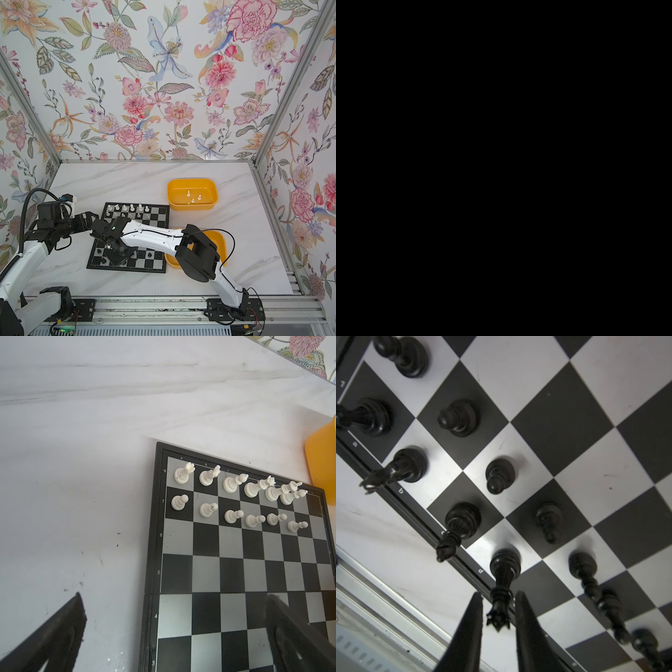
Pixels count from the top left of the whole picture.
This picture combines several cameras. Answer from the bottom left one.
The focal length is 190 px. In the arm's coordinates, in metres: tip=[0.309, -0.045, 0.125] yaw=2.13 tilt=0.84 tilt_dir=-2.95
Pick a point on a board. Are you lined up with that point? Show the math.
Board: pixel (232, 574)
Where the gripper would land if lowered vertically: (131, 583)
Error right in the picture ≈ 0.116 m
Error up in the picture ≈ 0.006 m
Picture right, in the arm's axes = (cos(yaw), sin(yaw)) = (cos(2.13), sin(2.13)) = (-0.531, 0.848)
Picture up, in the arm's axes = (-sin(yaw), cos(yaw)) = (-0.848, -0.531)
Move = error right × picture right + error up × picture up = 0.116 × (-0.531, 0.848) + 0.006 × (-0.848, -0.531) = (-0.067, 0.095) m
New position = tip + move = (0.309, -0.045) + (-0.067, 0.095) = (0.242, 0.050) m
Distance to move = √((-0.067)² + 0.095²) = 0.116 m
Lined up (within 0.02 m)? 0.116 ≥ 0.02, so no
